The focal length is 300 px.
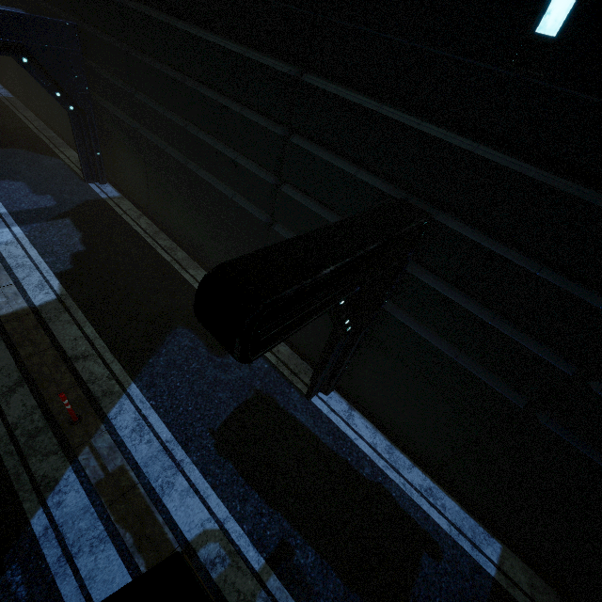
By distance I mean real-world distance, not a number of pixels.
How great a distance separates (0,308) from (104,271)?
2395mm

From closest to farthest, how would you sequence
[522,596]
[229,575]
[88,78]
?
[229,575] < [522,596] < [88,78]

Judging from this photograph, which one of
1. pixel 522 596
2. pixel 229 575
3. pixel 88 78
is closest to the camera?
pixel 229 575

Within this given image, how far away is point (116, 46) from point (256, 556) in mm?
12354

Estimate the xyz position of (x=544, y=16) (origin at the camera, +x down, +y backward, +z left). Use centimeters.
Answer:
(-296, -313, -253)

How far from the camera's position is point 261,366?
7703 millimetres

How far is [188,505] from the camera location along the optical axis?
5.27 meters

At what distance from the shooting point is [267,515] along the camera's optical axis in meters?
5.44

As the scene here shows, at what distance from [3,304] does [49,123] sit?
13057 millimetres

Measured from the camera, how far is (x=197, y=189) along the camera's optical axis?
27.1 feet

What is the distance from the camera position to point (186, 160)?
26.9 ft

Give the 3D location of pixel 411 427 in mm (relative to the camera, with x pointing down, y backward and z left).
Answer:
(2808, -6680, -2453)

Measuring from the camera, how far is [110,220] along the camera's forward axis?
34.7 feet

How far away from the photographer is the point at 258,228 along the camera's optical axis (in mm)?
7184

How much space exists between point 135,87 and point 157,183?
2.64 metres

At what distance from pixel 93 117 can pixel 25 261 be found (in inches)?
232

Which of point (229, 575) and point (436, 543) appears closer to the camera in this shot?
point (229, 575)

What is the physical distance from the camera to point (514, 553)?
595 cm

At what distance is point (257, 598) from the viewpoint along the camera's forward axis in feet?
15.2

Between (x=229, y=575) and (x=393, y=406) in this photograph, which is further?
(x=393, y=406)

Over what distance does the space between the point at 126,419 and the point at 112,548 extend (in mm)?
2096

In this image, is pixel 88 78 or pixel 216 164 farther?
pixel 88 78

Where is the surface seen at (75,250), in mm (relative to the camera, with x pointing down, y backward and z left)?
(-1522, -9102, 6812)
